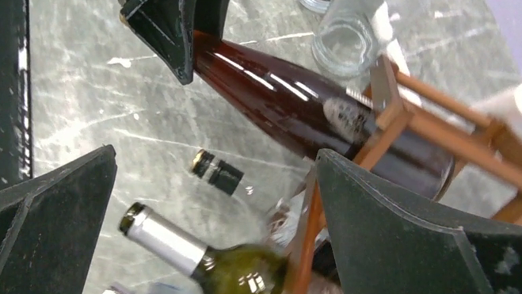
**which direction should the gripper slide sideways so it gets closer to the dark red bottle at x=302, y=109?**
right

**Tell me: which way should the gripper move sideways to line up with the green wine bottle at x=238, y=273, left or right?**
right

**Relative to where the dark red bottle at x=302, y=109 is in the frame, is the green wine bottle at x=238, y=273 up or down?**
down

